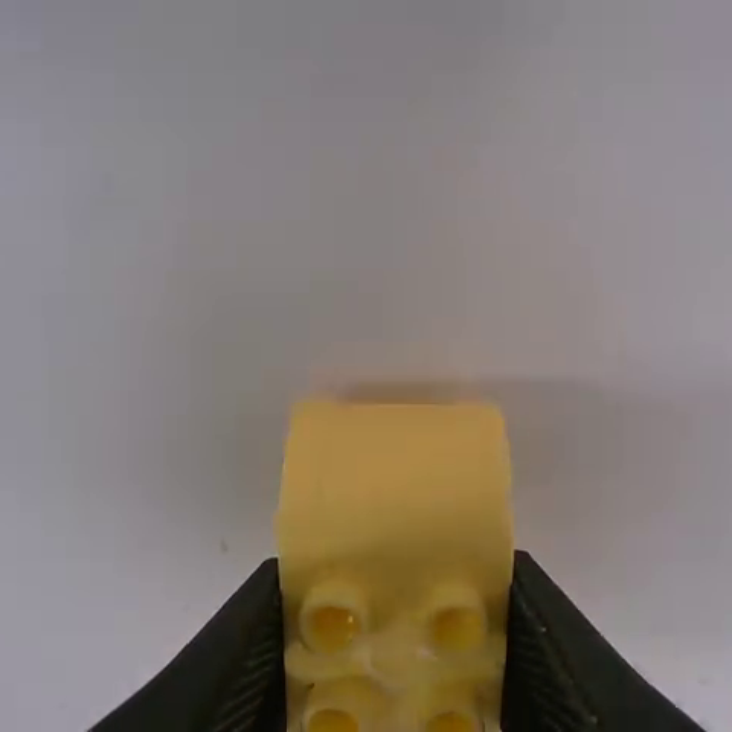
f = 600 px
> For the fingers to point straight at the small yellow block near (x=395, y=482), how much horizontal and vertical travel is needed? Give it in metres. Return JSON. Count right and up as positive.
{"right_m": -0.001, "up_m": 0.022}
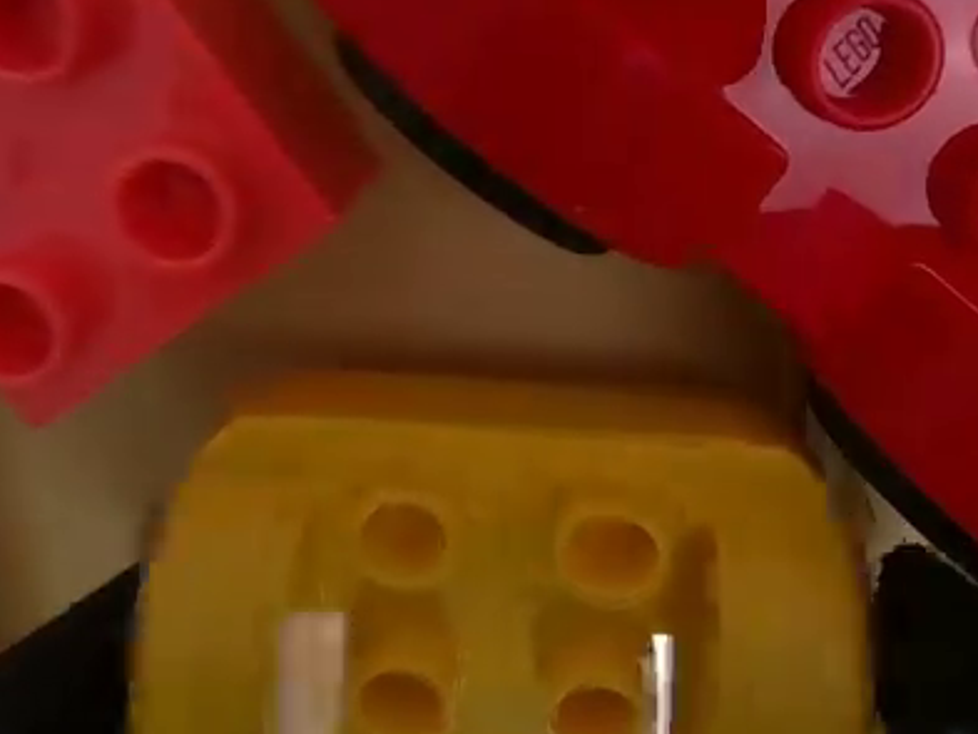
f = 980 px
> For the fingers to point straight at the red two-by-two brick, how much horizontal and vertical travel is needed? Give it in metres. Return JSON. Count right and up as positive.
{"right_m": -0.035, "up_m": 0.049}
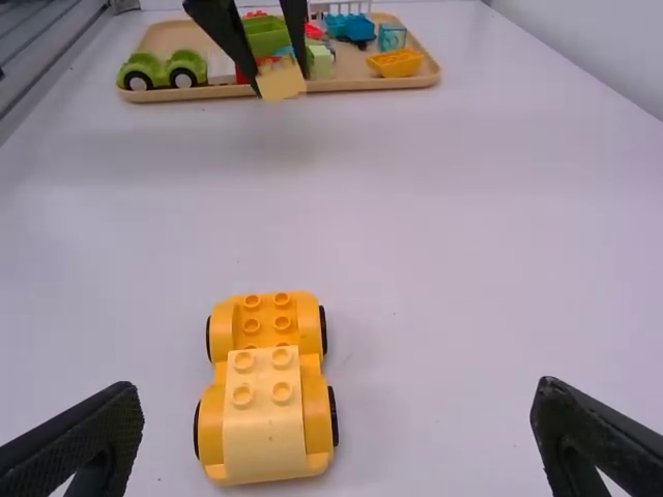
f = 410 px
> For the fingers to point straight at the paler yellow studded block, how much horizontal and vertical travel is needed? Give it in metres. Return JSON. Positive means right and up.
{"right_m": -0.029, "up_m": -0.056}
